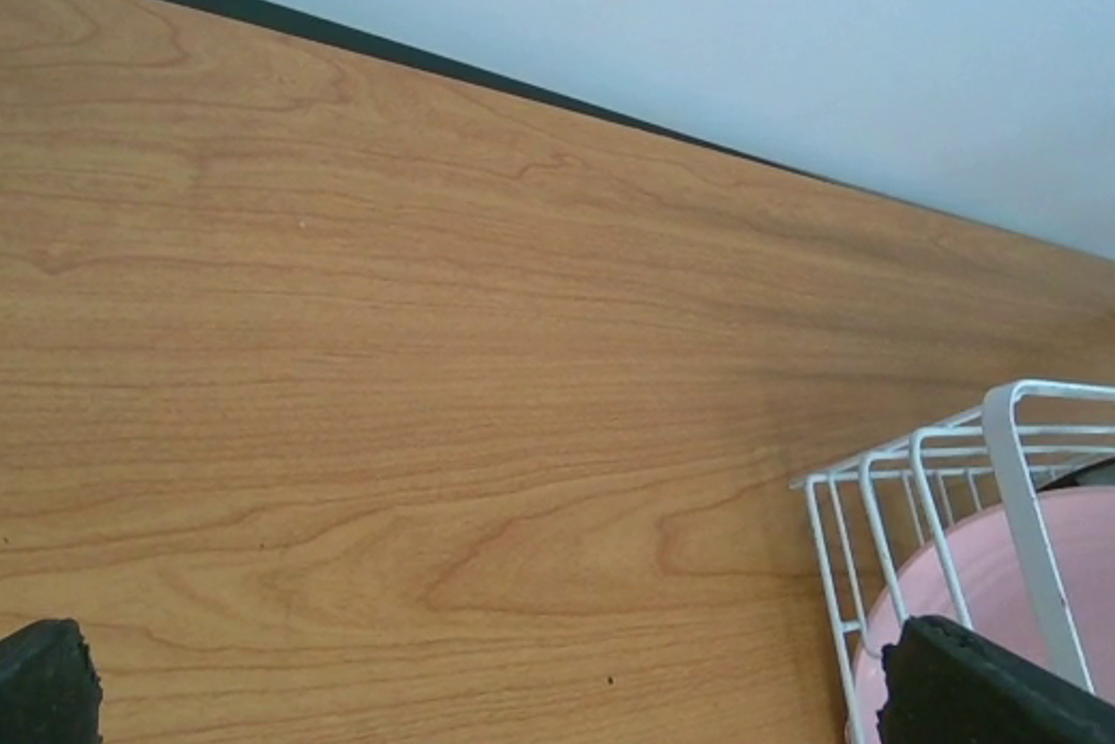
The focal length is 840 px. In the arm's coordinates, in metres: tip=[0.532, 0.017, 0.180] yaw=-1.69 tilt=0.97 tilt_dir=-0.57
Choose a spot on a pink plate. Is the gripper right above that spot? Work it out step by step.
Pink plate: pixel (1107, 532)
Spot straight below the gripper: (157, 703)
Error right in the picture ≈ 0.286 m
Error up in the picture ≈ 0.055 m
Picture right, in the arm's axes = (cos(yaw), sin(yaw)) = (cos(-1.69), sin(-1.69)) = (-0.119, -0.993)
Picture up, in the arm's axes = (-sin(yaw), cos(yaw)) = (0.993, -0.119)
Move = error right × picture right + error up × picture up = 0.286 × (-0.119, -0.993) + 0.055 × (0.993, -0.119) = (0.021, -0.291) m
Goal = tip + move = (0.532, 0.017) + (0.021, -0.291) = (0.553, -0.274) m
Length of the move = √(0.021² + (-0.291)²) = 0.292 m
Lined up (within 0.02 m)? 0.292 ≥ 0.02, so no
